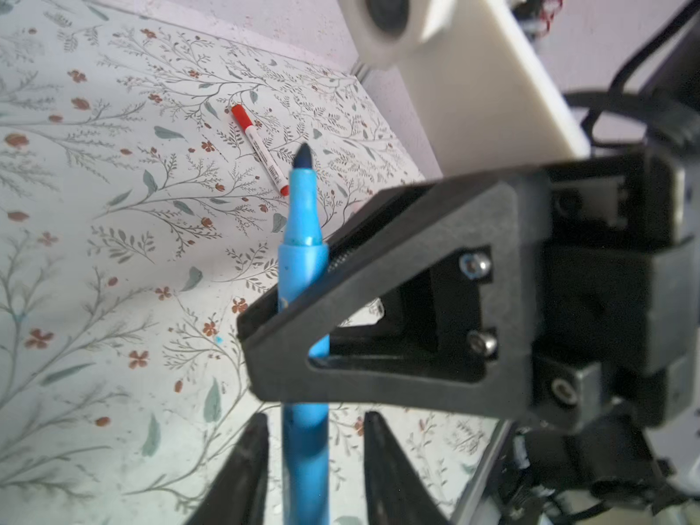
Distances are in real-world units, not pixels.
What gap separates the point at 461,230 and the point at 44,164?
13.38 inches

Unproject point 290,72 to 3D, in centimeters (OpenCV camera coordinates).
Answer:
(-12.0, -34.8, 56.3)

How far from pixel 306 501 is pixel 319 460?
1.1 cm

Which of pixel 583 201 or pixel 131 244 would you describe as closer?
pixel 583 201

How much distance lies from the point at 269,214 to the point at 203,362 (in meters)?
0.183

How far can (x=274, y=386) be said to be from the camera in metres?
0.076

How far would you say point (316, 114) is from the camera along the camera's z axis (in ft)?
1.795

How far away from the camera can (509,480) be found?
383mm

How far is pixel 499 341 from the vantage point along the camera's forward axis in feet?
0.280

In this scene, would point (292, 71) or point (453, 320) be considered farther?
point (292, 71)

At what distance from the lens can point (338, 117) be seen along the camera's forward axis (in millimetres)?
593

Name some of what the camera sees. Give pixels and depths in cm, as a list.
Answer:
- blue pen [303,272]: 8.2 cm
- white-barrelled pen [260,148]: 39.1 cm

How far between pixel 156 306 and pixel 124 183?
124 mm

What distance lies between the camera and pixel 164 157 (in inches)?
12.02

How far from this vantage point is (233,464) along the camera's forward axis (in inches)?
2.62

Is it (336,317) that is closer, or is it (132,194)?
(336,317)

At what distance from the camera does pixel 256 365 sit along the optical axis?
0.241 feet

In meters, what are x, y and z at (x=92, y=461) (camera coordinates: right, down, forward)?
(-0.165, 0.120, 0.173)
